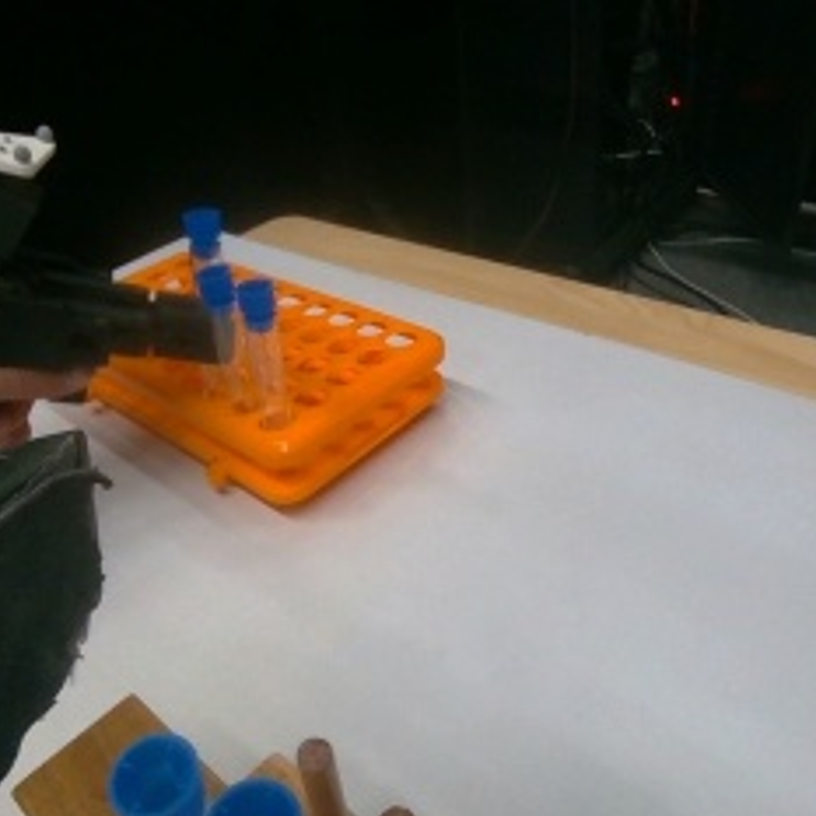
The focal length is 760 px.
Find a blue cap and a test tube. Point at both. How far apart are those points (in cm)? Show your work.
Blue cap: at (155, 782), depth ~ 13.6 cm
Test tube: at (257, 295), depth ~ 31.6 cm
Offset in the image plane ~ 11.7 cm
Depth offset = 31.6 - 13.6 = 18.0 cm
Straight-line distance = sqrt(offset in the image plane**2 + depth offset**2) = sqrt(11.7**2 + 18.0**2) = 21.5 cm
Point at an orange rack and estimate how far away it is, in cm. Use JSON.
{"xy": [362, 358], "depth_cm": 40.2}
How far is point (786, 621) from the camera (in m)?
0.292
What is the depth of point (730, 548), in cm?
32.6
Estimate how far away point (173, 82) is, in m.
1.231
